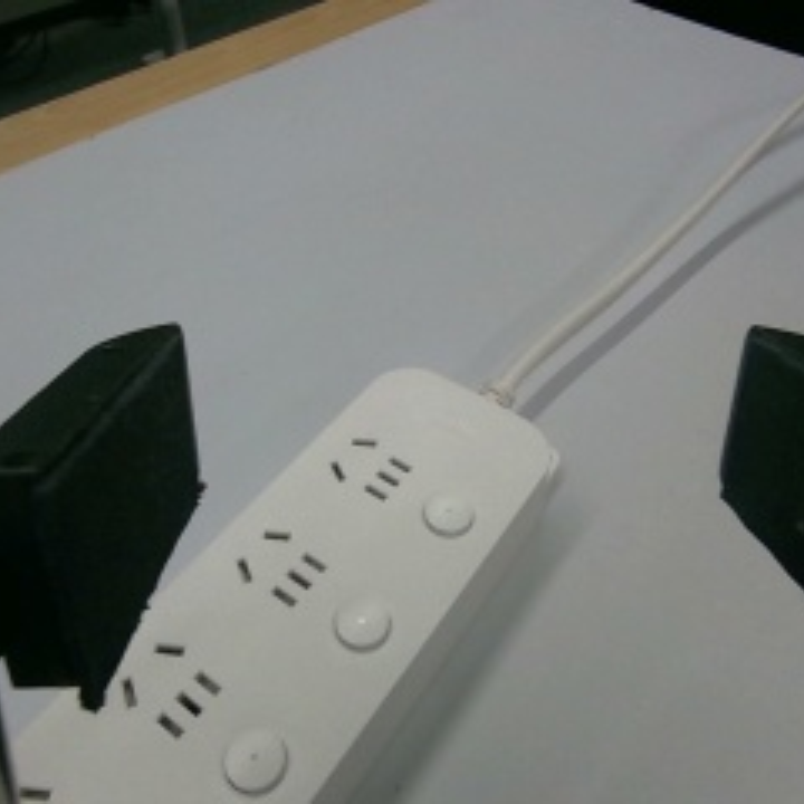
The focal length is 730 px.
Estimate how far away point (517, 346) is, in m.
0.312
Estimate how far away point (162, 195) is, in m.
0.390
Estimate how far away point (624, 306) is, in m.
0.329
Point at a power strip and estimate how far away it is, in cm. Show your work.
Position in the image: (296, 634)
Opposite edges: (209, 547), (395, 725)
Size in the image = sqrt((395 - 209)^2 + (725 - 547)^2) = 257 px
True size ≈ 7.2 cm
Depth = focal length * true size / size in the image = 730 * 7.2 / 257 = 20.5 cm
